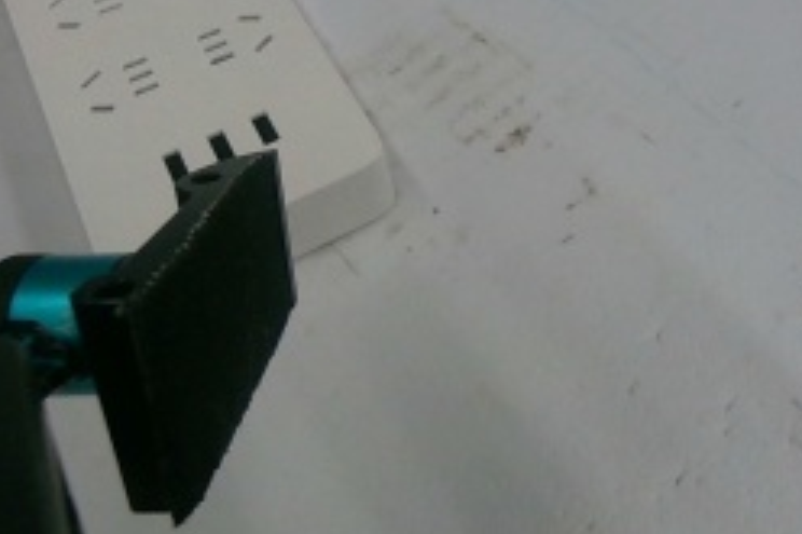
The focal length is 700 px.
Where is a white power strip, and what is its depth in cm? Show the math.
Location: (182, 66)
Edge pixels: (41, 94), (297, 3)
Size in the image = √((297 − 41)² + (94 − 3)²) = 272 px
Physical size ≈ 8.5 cm
Distance from the camera = focal length × physical size ÷ size in the image = 700 × 8.5 ÷ 272 = 21.9 cm
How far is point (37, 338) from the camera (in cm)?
7.7
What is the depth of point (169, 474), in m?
0.076
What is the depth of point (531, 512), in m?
0.184
